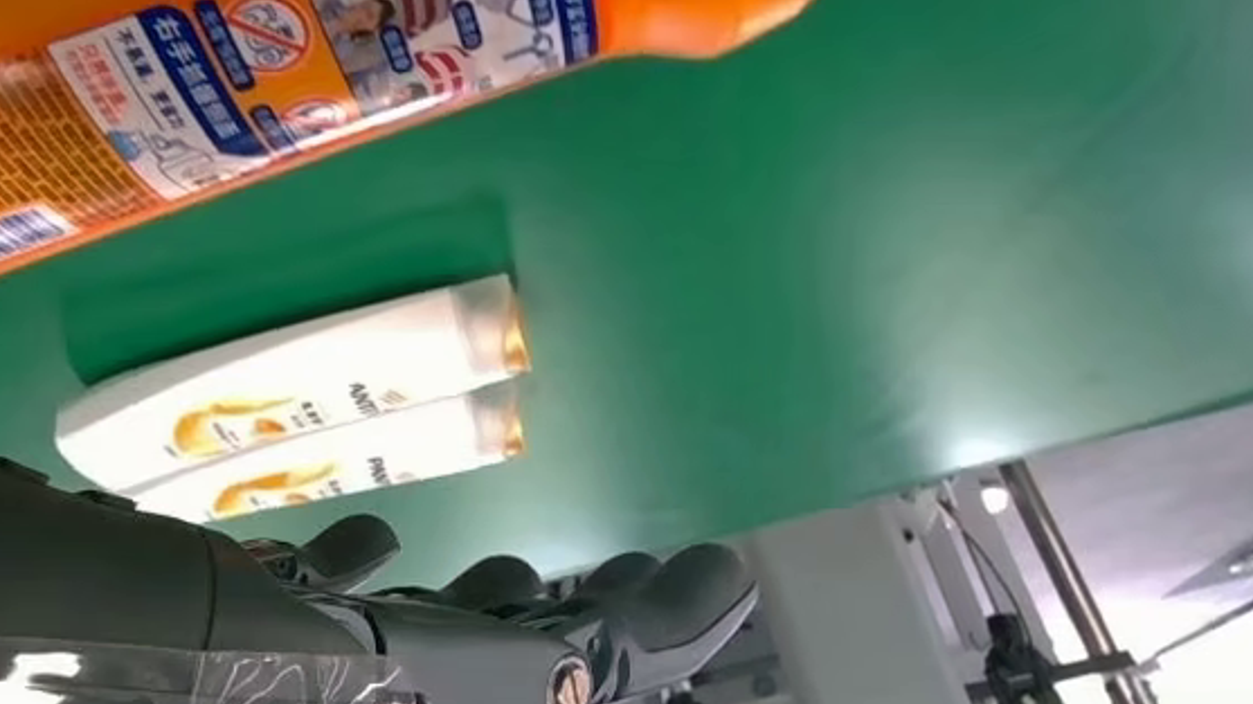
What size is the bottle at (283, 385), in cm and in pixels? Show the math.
Real size: about 18.9 cm
Endpoints: (61, 450), (521, 317)
Size in pixels = sqrt((521 - 61)^2 + (450 - 317)^2) = 479 px
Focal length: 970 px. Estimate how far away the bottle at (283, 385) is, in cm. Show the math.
Depth = focal length * real size / size in pixels = 970 * 18.9 / 479 = 38.3 cm
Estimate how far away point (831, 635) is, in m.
1.445
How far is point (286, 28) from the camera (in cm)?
18.2
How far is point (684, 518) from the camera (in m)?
0.758
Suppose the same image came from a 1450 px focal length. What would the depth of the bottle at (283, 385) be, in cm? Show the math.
Depth = focal length * real size / size in pixels = 1450 * 18.9 / 479 = 57.2 cm
